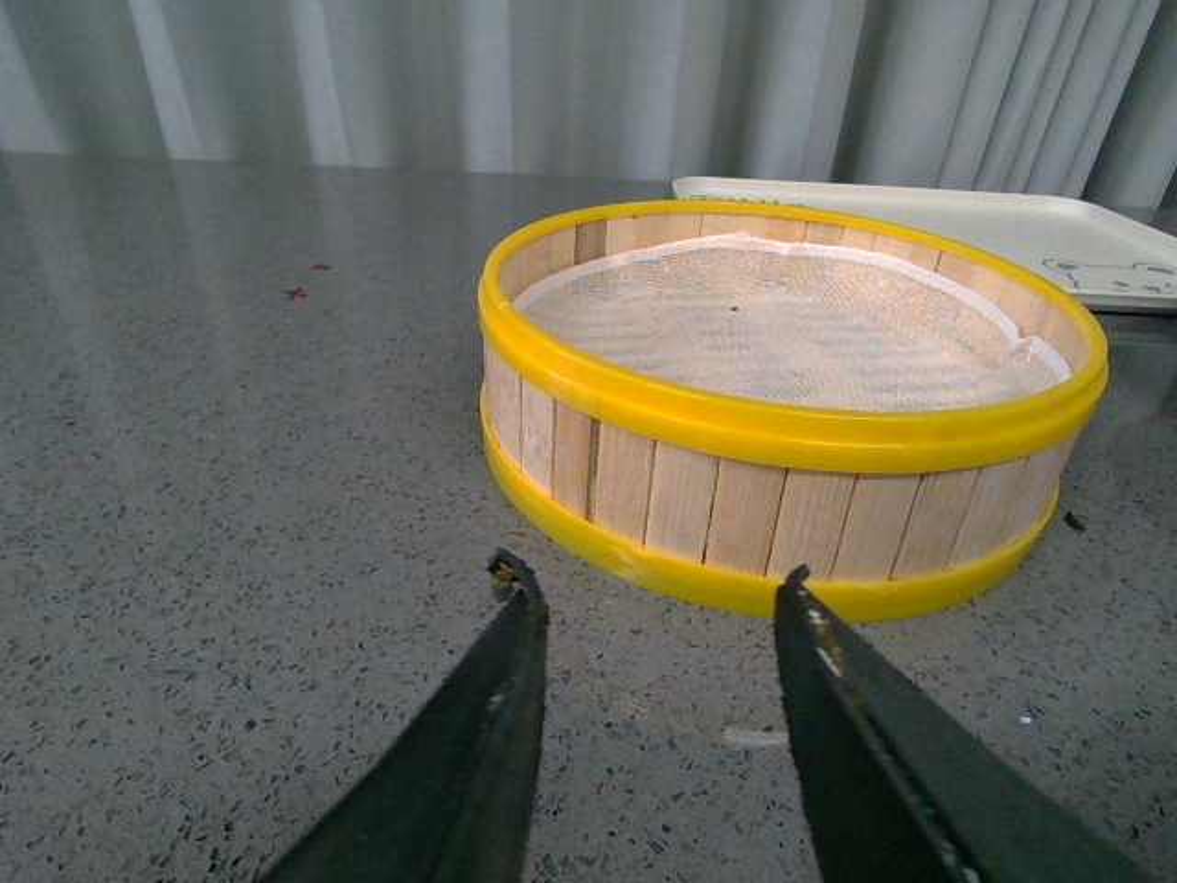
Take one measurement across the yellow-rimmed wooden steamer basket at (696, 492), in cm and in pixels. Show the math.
Actual size ≈ 17.8 cm
Edge pixels: (485, 387), (1077, 435)
Size in the image = √((1077 - 485)² + (435 - 387)²) = 594 px
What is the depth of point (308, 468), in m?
0.26
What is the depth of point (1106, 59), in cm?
66.0
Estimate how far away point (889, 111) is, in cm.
68.8
